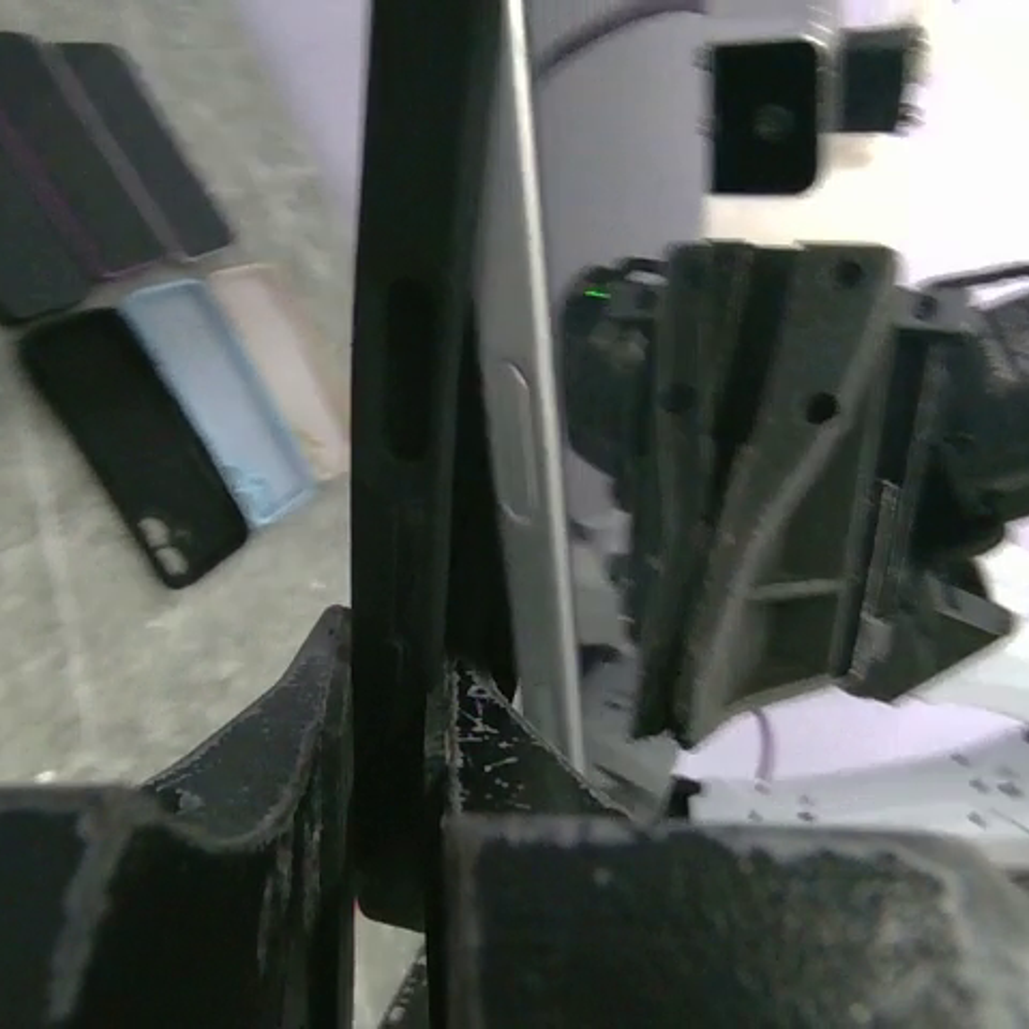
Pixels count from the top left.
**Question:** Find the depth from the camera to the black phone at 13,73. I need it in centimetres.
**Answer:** Approx. 50.8 centimetres.

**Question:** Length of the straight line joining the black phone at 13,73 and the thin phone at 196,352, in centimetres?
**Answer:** Approx. 17.8 centimetres.

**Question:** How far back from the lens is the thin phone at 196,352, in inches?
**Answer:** Approx. 22.0 inches.

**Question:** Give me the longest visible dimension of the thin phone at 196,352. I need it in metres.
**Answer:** Approx. 0.157 metres.

